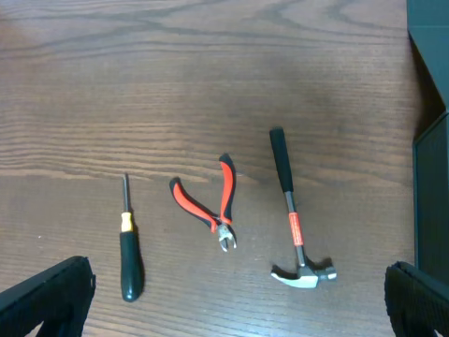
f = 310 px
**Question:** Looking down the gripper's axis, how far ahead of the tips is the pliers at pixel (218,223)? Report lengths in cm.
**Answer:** Estimated 21.6cm.

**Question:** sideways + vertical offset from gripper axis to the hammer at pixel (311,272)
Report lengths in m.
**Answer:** The alignment correction needed for the hammer at pixel (311,272) in the gripper's frame is 0.074m to the right and 0.161m down.

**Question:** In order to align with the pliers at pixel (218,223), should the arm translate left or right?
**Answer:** Left for the pliers at pixel (218,223).

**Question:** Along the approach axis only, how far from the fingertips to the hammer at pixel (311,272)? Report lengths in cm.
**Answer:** The hammer at pixel (311,272) is 16.2cm ahead.

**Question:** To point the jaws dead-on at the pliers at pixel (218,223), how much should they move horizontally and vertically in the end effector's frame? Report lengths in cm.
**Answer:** To line the gripper up with the pliers at pixel (218,223) in its own frame, it should move 2.5cm to the left and 13.8cm down.

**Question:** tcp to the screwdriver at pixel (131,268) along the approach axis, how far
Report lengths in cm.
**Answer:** 18.7cm forward.

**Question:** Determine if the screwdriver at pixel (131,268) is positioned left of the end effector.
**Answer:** Yes.

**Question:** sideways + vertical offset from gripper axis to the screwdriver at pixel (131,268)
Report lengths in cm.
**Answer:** Move the gripper 12.3cm to the left and 17.9cm down.

